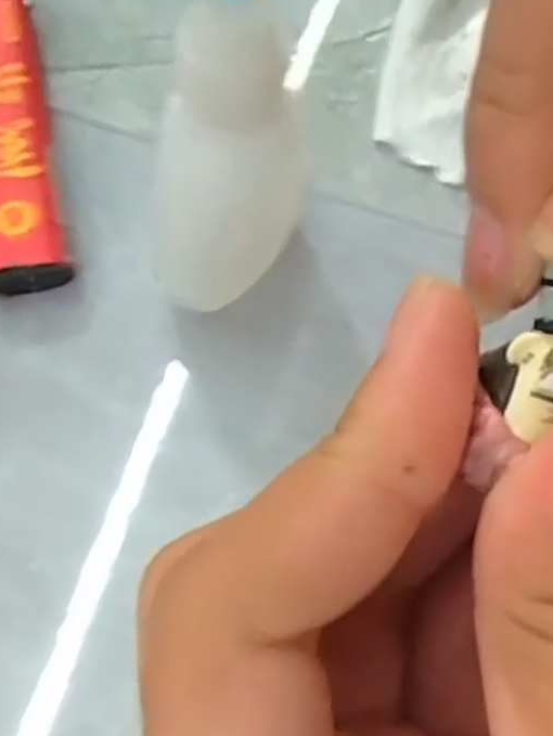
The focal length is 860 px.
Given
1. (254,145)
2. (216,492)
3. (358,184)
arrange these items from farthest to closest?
(358,184), (216,492), (254,145)

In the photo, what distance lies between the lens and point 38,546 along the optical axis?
15.5 centimetres

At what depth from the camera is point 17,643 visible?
0.15 metres

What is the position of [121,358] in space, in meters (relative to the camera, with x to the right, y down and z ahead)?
(-0.031, -0.002, 0.170)

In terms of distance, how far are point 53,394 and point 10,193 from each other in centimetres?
4.1

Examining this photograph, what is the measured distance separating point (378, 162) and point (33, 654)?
0.407 ft

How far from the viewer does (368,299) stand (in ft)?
0.59

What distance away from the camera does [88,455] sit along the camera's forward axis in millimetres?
163

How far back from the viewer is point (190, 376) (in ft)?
0.55

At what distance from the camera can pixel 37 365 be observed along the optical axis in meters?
0.17

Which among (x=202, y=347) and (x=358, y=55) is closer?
(x=202, y=347)

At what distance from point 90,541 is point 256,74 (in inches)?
3.37

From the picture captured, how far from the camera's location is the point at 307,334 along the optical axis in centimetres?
17.5

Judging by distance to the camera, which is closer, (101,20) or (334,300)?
(334,300)

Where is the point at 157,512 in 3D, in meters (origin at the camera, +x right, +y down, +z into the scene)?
(-0.022, 0.027, 0.159)

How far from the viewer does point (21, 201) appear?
0.562 feet

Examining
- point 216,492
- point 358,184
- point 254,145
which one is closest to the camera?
point 254,145

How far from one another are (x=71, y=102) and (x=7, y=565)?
0.337 feet

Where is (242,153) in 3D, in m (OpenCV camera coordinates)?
(-0.005, -0.033, 0.137)

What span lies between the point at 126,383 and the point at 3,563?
41 millimetres

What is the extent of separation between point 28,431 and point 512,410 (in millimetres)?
105

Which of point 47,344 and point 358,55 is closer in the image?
point 47,344

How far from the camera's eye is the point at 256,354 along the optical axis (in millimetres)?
172
